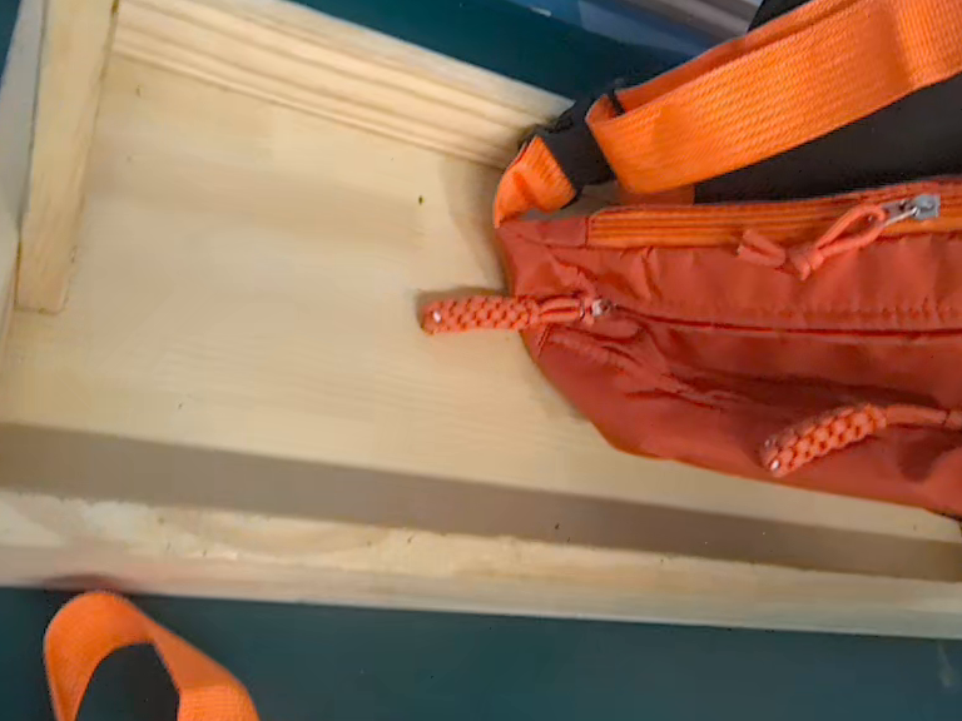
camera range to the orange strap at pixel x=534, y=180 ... 40.2cm.
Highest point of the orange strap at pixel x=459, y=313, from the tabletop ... 3.2cm.
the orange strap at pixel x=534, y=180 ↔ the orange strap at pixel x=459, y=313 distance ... 7.5cm.
